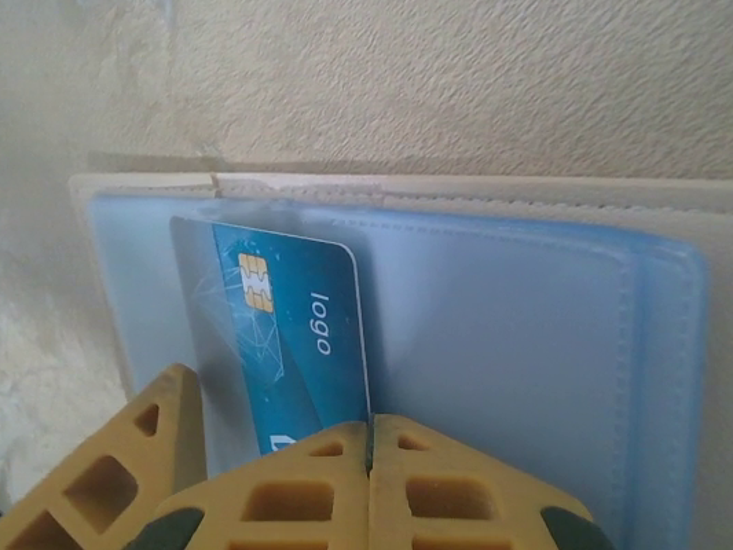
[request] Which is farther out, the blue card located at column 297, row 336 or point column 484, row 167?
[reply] the blue card located at column 297, row 336
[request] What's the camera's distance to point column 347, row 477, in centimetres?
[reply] about 7.2 cm
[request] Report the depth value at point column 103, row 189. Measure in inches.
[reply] about 5.8 in
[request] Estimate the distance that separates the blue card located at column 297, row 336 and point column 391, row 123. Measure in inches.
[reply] about 1.7 in
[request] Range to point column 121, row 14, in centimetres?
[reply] about 11.9 cm
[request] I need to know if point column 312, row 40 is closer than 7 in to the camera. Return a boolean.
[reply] true
